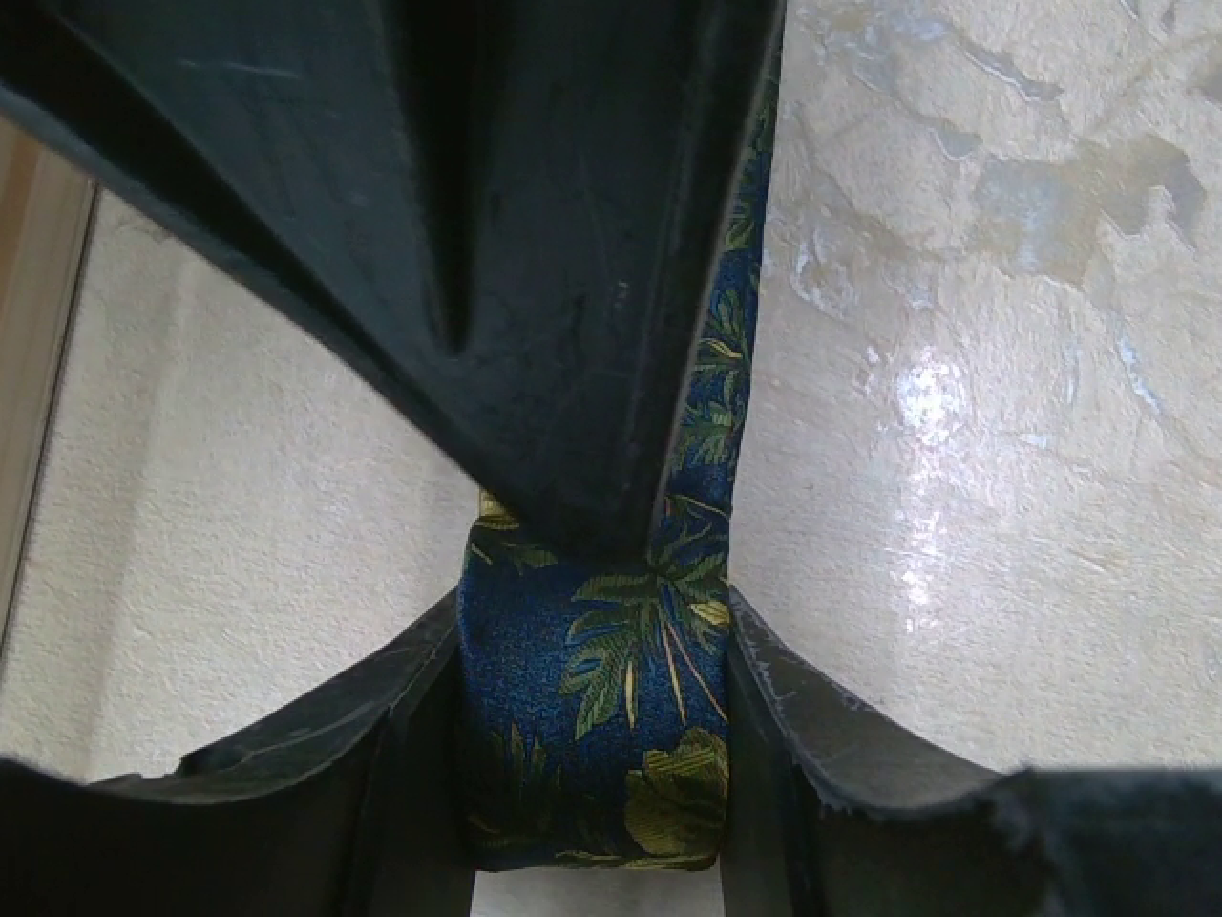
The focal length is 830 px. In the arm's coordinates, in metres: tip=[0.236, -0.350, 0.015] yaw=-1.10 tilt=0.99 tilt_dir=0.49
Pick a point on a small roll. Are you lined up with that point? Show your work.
Small roll: at (598, 715)
Going straight down, the gripper lands at: (604, 597)
Offset right in the picture ≈ 0.002 m
Offset up in the picture ≈ -0.014 m
Picture right, in the arm's axes = (cos(yaw), sin(yaw)) = (cos(-1.10), sin(-1.10)) = (0.454, -0.891)
Picture up, in the arm's axes = (-sin(yaw), cos(yaw)) = (0.891, 0.454)
Move = offset right × picture right + offset up × picture up = 0.002 × (0.454, -0.891) + (-0.014) × (0.891, 0.454) = (-0.012, -0.008) m
Goal = tip + move = (0.236, -0.350) + (-0.012, -0.008) = (0.224, -0.358) m
Length of the move = √((-0.012)² + (-0.008)²) = 0.014 m
Lined up (within 0.02 m)? 0.014 < 0.02, so yes
